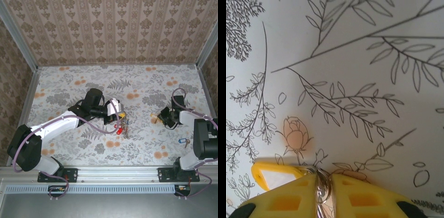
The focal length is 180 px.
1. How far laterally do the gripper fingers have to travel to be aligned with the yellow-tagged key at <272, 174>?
left 33 millimeters
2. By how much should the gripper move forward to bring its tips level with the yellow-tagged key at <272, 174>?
18 millimeters
